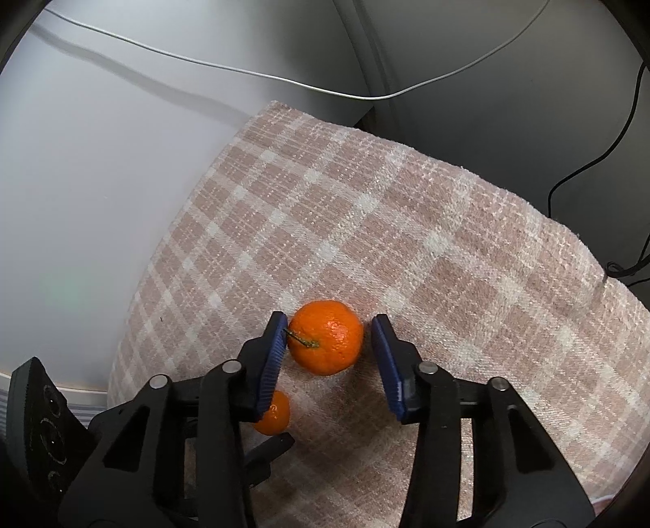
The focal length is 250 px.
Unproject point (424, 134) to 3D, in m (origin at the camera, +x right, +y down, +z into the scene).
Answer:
(0.142, -0.175, 0.309)

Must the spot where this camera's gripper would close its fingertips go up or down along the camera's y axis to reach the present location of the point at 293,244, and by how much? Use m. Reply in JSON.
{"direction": "up", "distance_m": 0.044}

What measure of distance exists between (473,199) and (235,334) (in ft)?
0.551

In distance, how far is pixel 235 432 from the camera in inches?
1.94

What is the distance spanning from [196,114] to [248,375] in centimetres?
21.9

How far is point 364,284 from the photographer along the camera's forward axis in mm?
132

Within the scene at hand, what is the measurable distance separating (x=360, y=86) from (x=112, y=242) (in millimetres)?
363

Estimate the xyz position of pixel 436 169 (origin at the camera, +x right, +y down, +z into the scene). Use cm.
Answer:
(6.7, -5.2, 13.5)

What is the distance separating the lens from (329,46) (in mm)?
221

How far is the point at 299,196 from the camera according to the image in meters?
0.166

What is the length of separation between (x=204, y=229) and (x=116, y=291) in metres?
0.140

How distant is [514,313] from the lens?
0.096 meters

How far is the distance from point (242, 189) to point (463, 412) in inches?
7.92

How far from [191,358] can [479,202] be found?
220 millimetres

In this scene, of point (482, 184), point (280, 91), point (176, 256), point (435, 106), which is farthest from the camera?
point (435, 106)

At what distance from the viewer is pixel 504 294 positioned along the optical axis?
10.0cm

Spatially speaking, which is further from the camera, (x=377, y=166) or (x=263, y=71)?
(x=263, y=71)

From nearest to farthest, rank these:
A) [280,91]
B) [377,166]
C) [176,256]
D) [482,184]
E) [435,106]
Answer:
[482,184] < [377,166] < [176,256] < [280,91] < [435,106]

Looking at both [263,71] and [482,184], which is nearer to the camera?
[482,184]

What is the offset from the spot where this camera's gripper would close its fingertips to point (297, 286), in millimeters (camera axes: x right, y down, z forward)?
(-18, -19, 16)

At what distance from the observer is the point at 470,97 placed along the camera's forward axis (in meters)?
0.196

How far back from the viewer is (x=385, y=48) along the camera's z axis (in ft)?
0.701

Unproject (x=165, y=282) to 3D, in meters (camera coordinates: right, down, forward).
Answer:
(-0.147, 0.024, 0.194)

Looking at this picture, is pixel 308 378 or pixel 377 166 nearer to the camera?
pixel 308 378

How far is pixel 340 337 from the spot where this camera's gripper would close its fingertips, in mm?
26

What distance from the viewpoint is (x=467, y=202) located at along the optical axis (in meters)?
0.121

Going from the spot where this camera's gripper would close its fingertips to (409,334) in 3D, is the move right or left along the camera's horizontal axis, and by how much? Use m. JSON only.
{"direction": "right", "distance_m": 0.040}
